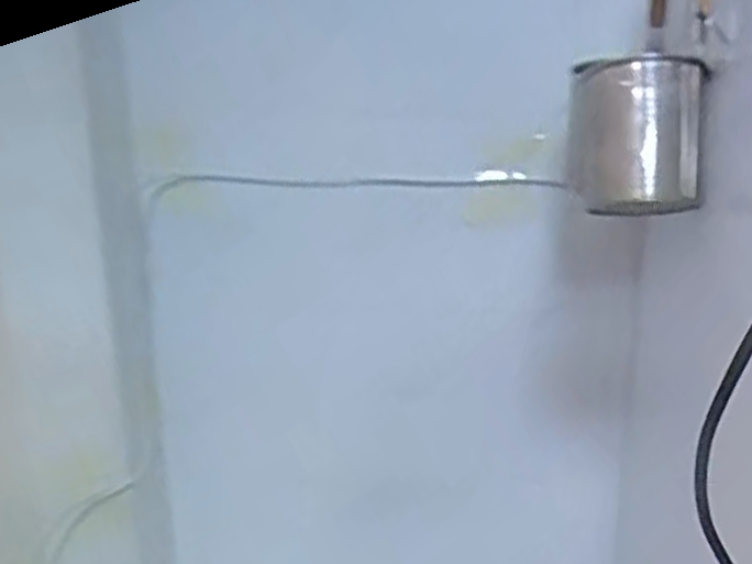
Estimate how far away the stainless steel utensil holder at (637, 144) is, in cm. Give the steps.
Edge pixels: (635, 55), (635, 216)
Real size: about 18.4 cm
Size in the image = 216 - 55 = 161 px
Focal length: about 830 px
Depth = focal length * real size / size in the image = 830 * 18.4 / 161 = 94.9 cm
